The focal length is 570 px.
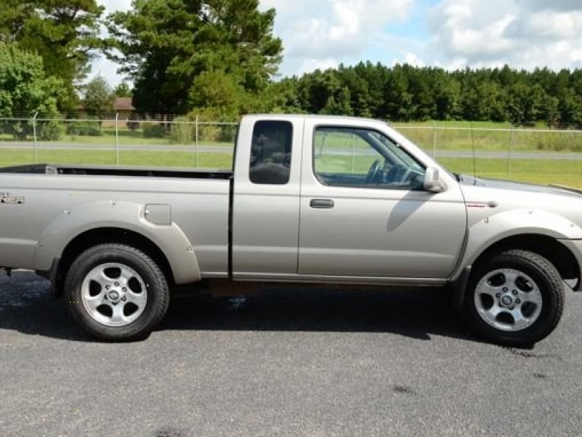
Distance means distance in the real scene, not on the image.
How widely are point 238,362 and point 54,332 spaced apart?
1683 mm

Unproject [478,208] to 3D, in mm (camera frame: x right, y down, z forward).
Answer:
(1495, -77, 4560)

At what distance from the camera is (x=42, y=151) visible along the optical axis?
2351 cm

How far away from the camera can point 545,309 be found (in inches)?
180

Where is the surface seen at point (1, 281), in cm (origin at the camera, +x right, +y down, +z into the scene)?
(-318, 69, 631)

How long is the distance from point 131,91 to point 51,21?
9755 millimetres

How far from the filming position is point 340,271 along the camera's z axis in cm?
467

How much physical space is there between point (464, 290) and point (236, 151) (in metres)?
2.16

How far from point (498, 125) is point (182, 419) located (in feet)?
271

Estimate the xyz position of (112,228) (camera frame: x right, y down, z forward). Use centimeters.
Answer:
(-143, 8, 460)

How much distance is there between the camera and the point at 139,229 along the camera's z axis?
450 centimetres

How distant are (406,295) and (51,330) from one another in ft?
11.4

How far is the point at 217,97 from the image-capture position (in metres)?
42.0

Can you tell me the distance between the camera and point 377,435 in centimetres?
324

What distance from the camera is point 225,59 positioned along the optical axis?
4568cm

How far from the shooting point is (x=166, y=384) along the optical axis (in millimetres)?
3844

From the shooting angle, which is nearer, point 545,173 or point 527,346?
point 527,346

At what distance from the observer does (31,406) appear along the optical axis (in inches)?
138

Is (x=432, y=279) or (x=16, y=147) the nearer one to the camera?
(x=432, y=279)

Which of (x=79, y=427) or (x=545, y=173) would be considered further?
(x=545, y=173)

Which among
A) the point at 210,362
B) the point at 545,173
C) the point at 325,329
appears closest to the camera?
the point at 210,362

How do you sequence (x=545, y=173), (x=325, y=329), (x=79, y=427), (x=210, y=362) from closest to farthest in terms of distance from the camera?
(x=79, y=427), (x=210, y=362), (x=325, y=329), (x=545, y=173)

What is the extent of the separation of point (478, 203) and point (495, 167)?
2092cm
